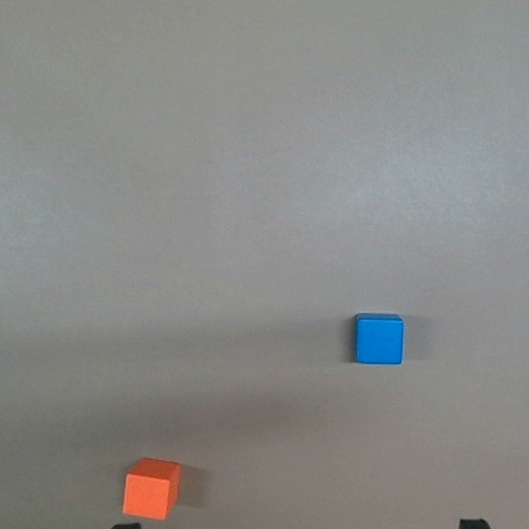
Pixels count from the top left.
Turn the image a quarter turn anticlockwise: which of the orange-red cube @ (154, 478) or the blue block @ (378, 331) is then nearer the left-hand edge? the blue block
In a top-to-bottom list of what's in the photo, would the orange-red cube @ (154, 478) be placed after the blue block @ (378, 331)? yes
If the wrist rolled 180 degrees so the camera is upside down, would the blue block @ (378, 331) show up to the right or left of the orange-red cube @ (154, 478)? left
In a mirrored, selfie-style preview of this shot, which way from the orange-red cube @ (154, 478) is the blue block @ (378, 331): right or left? left
